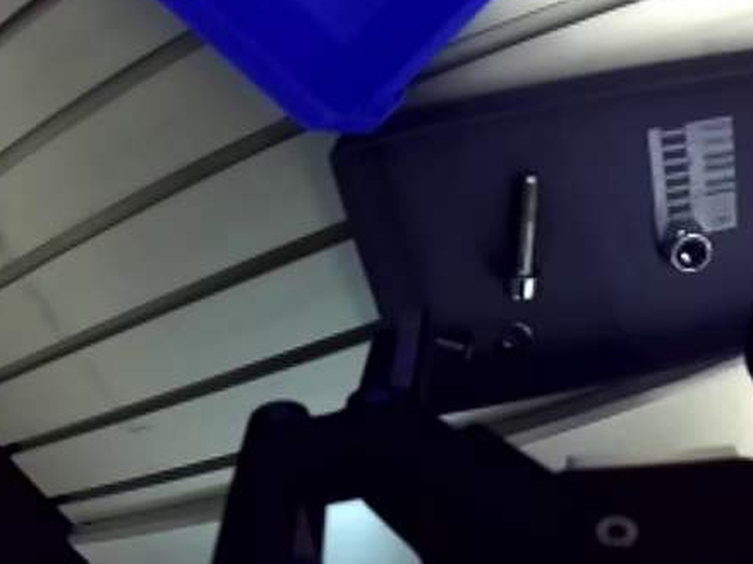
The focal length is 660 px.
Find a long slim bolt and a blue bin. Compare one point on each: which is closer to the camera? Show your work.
Long slim bolt: at (524, 280), depth ≈ 26.3 cm
Blue bin: at (328, 0), depth ≈ 22.8 cm
Depths: 22.8 < 26.3
Closer to the camera: blue bin
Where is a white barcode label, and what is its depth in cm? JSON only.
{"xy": [692, 148], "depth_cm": 25.1}
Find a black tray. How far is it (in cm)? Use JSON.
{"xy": [625, 316], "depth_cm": 28.7}
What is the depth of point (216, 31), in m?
0.16
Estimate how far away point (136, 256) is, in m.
0.28
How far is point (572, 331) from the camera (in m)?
0.29
